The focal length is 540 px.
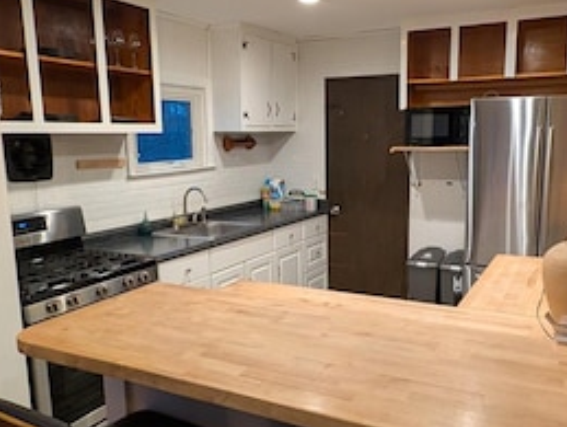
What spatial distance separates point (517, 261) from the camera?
2563 mm

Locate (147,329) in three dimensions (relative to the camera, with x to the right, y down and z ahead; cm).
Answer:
(-35, 31, 147)

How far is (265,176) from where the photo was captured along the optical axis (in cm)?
486

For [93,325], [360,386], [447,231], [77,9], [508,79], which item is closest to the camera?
[360,386]

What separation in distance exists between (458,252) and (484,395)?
10.4ft

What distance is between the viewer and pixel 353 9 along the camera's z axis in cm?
349

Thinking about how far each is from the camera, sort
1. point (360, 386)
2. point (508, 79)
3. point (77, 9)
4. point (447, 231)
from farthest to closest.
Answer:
point (447, 231) > point (508, 79) > point (77, 9) > point (360, 386)

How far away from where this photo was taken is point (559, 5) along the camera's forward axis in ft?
10.5

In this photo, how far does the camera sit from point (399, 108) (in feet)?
13.5

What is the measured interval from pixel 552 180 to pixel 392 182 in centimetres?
148

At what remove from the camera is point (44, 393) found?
2397 mm

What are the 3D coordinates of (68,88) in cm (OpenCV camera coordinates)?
(-109, -65, 295)

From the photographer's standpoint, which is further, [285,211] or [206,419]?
[285,211]

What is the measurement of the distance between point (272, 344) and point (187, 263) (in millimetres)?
1915

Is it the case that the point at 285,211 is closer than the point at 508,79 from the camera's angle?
No

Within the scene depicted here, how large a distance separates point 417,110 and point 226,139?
153 centimetres

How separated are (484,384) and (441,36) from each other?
312 centimetres

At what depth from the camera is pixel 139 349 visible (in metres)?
1.35

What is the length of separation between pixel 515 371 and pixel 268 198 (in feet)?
11.8

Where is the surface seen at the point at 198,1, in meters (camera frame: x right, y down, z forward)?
(-0.48, -1.28, 3.32)

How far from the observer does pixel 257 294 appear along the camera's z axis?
1.78 meters

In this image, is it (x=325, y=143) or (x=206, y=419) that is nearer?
(x=206, y=419)

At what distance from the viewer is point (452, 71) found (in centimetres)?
362
